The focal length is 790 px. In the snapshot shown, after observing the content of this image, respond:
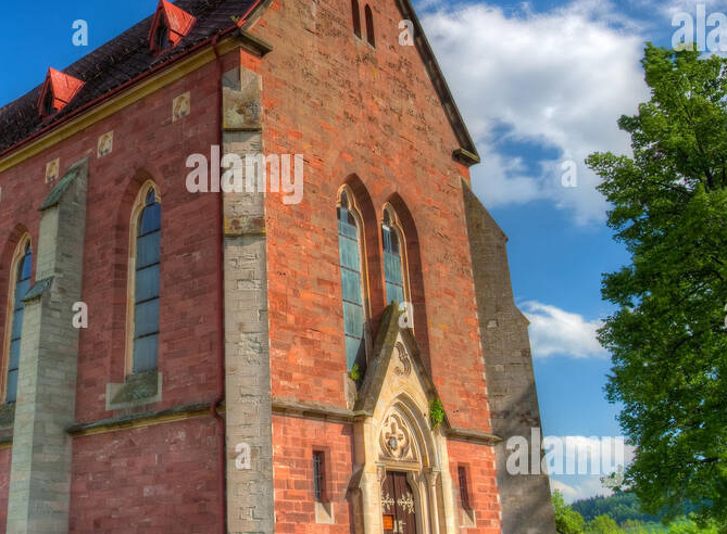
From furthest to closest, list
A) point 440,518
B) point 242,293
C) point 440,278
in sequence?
point 440,278, point 440,518, point 242,293

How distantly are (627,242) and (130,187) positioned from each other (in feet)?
45.9

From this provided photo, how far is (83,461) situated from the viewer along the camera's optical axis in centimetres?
1704

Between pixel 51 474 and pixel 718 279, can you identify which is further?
pixel 718 279

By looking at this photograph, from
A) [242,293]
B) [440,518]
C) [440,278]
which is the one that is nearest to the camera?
[242,293]

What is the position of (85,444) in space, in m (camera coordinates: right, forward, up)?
(-6.16, 17.09, -3.95)

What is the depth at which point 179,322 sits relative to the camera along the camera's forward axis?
53.4ft

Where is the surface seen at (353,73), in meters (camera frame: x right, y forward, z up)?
(-0.28, 20.19, 4.95)

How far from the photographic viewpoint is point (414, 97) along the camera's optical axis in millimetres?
22686

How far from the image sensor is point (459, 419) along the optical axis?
67.0ft

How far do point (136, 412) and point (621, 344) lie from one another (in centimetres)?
1364

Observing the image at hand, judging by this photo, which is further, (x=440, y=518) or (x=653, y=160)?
(x=653, y=160)

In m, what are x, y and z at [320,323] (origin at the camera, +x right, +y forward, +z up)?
(-0.95, 16.68, -1.18)

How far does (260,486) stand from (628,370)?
1238cm

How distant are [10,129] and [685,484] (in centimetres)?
2377

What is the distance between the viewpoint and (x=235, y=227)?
50.7 ft

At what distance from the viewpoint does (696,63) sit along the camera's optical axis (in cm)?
2334

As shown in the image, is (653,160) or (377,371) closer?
(377,371)

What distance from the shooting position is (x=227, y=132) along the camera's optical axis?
16.2 m

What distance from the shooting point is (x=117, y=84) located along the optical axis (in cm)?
1935

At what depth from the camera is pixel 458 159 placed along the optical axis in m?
24.3

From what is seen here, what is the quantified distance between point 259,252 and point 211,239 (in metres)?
1.49

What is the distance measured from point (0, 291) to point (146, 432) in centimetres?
853
